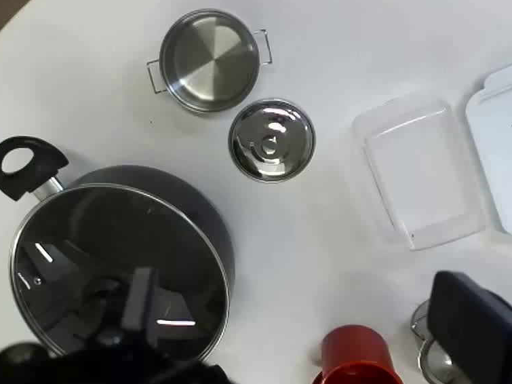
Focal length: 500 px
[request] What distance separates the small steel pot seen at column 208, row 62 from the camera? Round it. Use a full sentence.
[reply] The small steel pot seen at column 208, row 62 appears at a camera distance of 53 centimetres.
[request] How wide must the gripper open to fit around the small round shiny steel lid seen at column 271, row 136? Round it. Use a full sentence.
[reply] To fit around the small round shiny steel lid seen at column 271, row 136, the fingers should spread 9 centimetres.
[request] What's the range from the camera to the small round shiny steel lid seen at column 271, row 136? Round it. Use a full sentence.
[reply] The distance from the camera to the small round shiny steel lid seen at column 271, row 136 comes out to 55 centimetres.
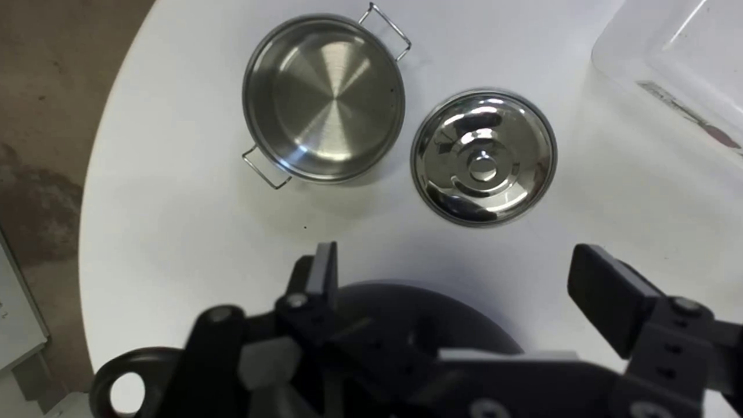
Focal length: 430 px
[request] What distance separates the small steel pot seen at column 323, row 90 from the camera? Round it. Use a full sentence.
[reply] The small steel pot seen at column 323, row 90 appears at a camera distance of 29 centimetres.
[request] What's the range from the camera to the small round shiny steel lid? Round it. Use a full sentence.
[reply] The distance from the camera to the small round shiny steel lid comes out to 28 centimetres.
